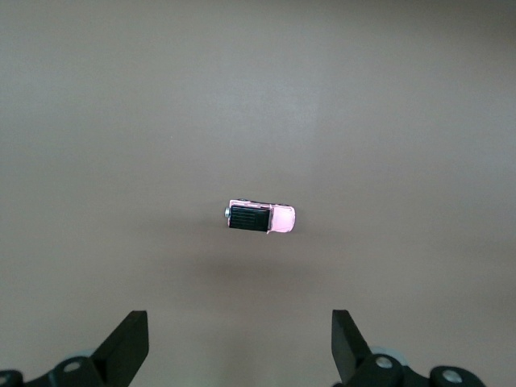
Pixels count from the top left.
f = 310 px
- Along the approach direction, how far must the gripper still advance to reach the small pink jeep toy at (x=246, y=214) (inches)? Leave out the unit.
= 16.0
